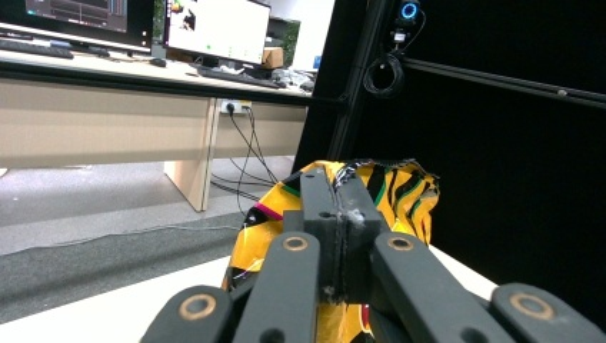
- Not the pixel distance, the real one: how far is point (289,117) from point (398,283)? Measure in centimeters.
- 180.2 centimeters
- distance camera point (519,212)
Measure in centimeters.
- 107.3 centimeters
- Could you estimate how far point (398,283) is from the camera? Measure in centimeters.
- 6.1 centimeters
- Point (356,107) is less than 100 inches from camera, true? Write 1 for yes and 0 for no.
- 1
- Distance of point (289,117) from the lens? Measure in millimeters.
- 1827 millimeters
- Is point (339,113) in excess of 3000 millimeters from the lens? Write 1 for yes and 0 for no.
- 0
